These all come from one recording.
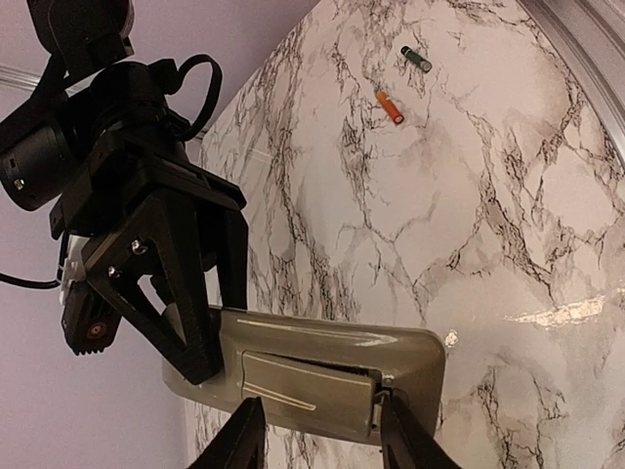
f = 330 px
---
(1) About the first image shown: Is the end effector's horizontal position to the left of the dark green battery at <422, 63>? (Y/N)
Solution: Y
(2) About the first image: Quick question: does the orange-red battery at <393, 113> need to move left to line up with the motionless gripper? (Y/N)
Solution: Y
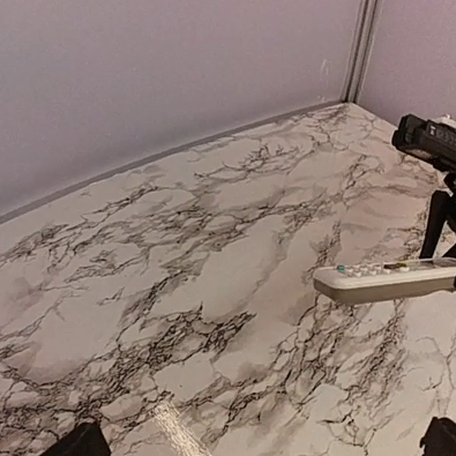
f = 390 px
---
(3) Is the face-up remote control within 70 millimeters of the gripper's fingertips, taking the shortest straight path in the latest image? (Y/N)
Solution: N
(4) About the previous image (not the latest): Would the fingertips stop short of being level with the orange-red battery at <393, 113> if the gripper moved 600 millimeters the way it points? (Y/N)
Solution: N
